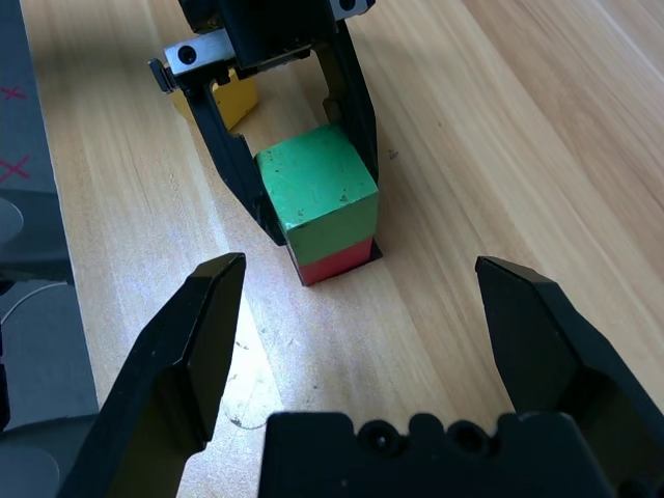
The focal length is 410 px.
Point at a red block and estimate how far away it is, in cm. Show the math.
Location: (338, 264)
Edges: (301, 278), (371, 249)
Size in pixels = √((371 − 301)² + (278 − 249)²) = 76 px
Physical size ≈ 4.2 cm
Depth = focal length × physical size ÷ size in pixels = 410 × 4.2 ÷ 76 = 22.7 cm
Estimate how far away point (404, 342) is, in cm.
22.4
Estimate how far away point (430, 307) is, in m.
0.23
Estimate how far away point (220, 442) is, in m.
0.21
